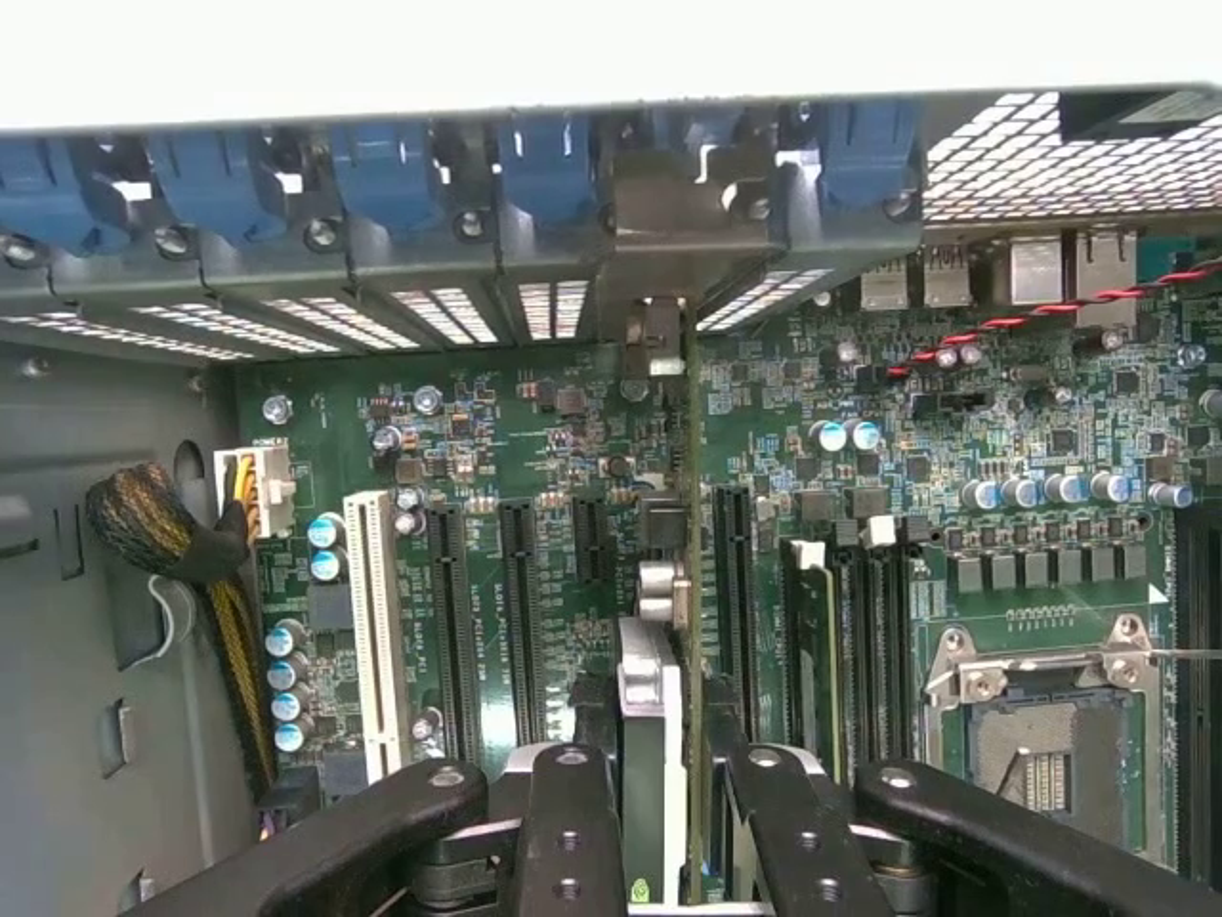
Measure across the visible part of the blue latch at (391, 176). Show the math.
Actual span: about 1.2 cm
Edges: (338, 184), (435, 170)
Span in the image = sqrt((435 - 338)^2 + (184 - 170)^2) = 98 px
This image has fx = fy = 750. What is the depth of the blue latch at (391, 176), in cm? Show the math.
Depth = focal length * actual span / span in the image = 750 * 1.2 / 98 = 9.2 cm
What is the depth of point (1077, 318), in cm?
19.6
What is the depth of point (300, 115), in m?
0.064
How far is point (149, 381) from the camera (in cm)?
17.8
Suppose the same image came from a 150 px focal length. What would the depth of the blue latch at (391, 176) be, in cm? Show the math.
Depth = focal length * actual span / span in the image = 150 * 1.2 / 98 = 1.8 cm
